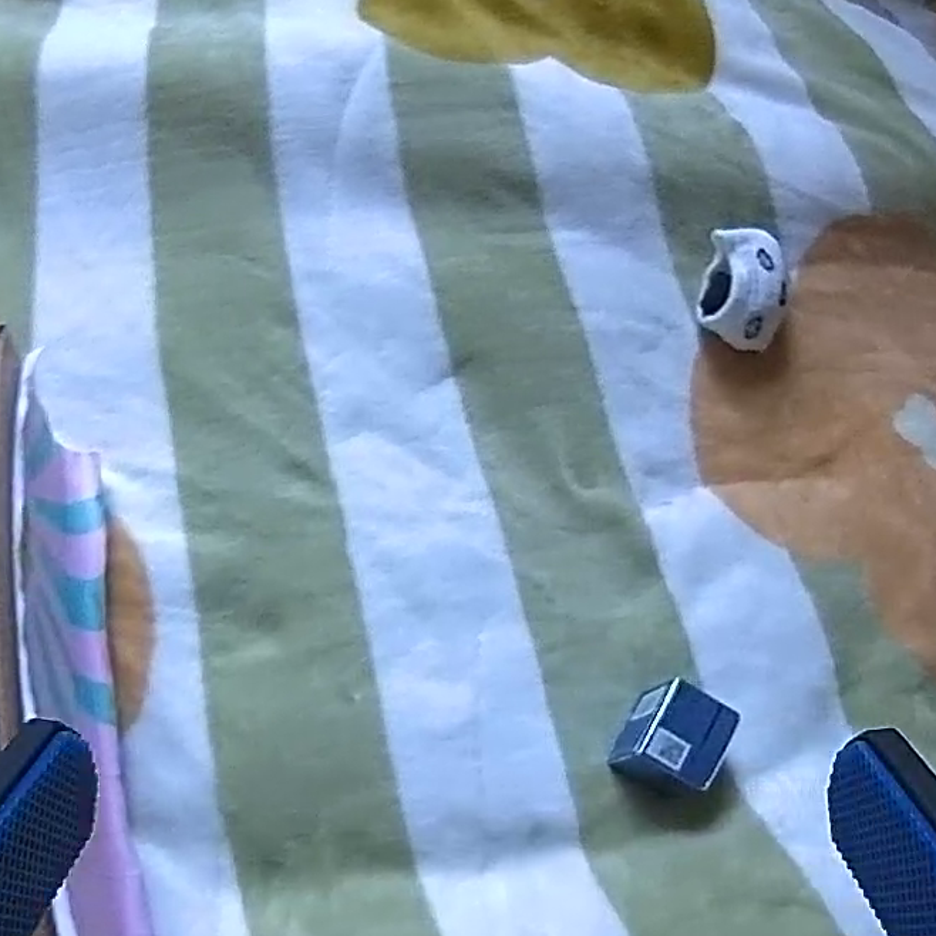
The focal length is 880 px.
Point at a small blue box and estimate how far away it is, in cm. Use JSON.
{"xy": [674, 740], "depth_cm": 37.3}
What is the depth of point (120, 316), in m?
0.446
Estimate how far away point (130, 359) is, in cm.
43.9
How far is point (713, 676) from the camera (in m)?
0.420
